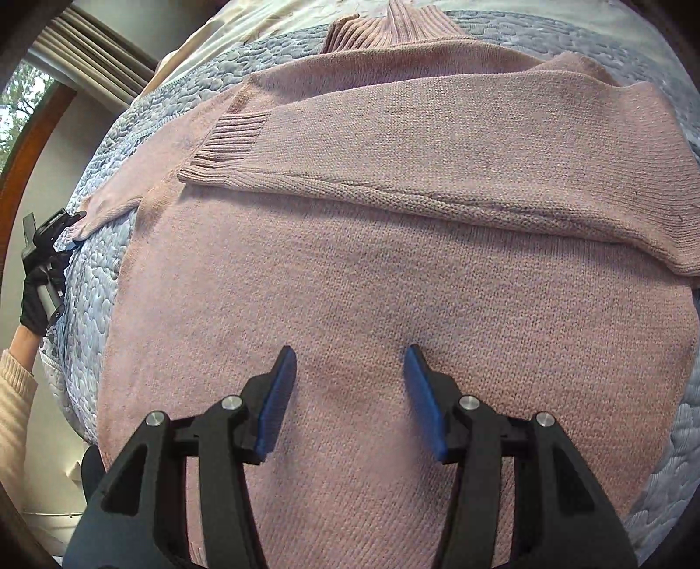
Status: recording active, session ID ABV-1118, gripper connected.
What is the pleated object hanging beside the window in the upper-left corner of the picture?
It is a curtain.

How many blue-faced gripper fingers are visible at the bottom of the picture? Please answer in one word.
Two

I want to know how far pixel (x=370, y=245) is from the dusty-pink knitted sweater at pixel (x=393, y=272).
1.9 cm

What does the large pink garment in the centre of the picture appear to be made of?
Knitted yarn

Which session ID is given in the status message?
ABV-1118

